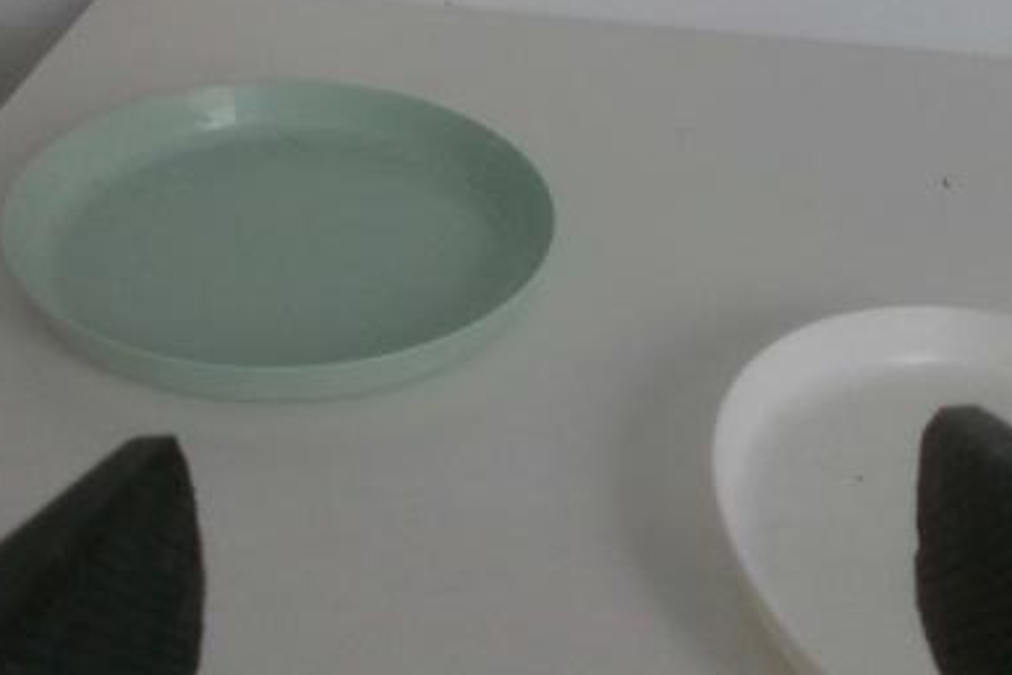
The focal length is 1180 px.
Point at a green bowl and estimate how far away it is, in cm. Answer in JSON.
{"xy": [275, 234], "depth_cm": 43.3}
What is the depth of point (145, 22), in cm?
59.0
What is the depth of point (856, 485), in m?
0.35
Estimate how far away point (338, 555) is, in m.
0.31
